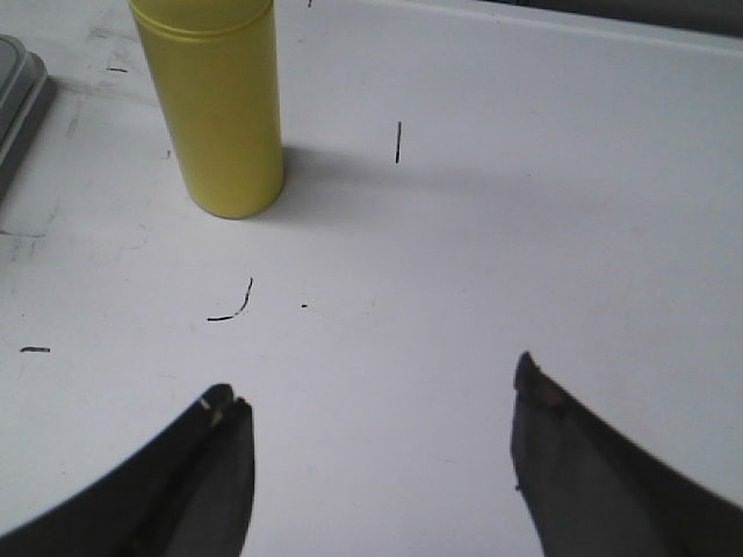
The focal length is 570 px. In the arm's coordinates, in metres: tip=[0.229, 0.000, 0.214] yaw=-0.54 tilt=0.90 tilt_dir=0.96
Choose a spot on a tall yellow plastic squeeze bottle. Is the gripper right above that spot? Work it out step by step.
Tall yellow plastic squeeze bottle: at (210, 49)
Going straight down, the gripper lands at: (351, 531)
Gap right in the image ≈ -0.066 m
Gap up in the image ≈ 0.178 m
Image right, in the arm's axes = (cos(yaw), sin(yaw)) = (cos(-0.54), sin(-0.54)) = (0.858, -0.514)
Image up, in the arm's axes = (-sin(yaw), cos(yaw)) = (0.514, 0.858)
Move = gap right × image right + gap up × image up = -0.066 × (0.858, -0.514) + 0.178 × (0.514, 0.858) = (0.035, 0.187) m
Target = tip + move = (0.229, 0.000) + (0.035, 0.187) = (0.264, 0.187) m
Length of the move = √(0.035² + 0.187²) = 0.190 m
Lined up (within 0.02 m)? 0.190 ≥ 0.02, so no
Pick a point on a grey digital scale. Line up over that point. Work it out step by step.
Grey digital scale: at (21, 69)
Going straight down, the gripper lands at: (351, 531)
Gap right in the image ≈ -0.207 m
Gap up in the image ≈ 0.260 m
Image right, in the arm's axes = (cos(yaw), sin(yaw)) = (cos(-0.54), sin(-0.54)) = (0.858, -0.514)
Image up, in the arm's axes = (-sin(yaw), cos(yaw)) = (0.514, 0.858)
Move = gap right × image right + gap up × image up = -0.207 × (0.858, -0.514) + 0.260 × (0.514, 0.858) = (-0.044, 0.329) m
Target = tip + move = (0.229, 0.000) + (-0.044, 0.329) = (0.185, 0.329) m
Length of the move = √((-0.044)² + 0.329²) = 0.332 m
Lined up already (within 0.02 m)? 0.332 ≥ 0.02, so no
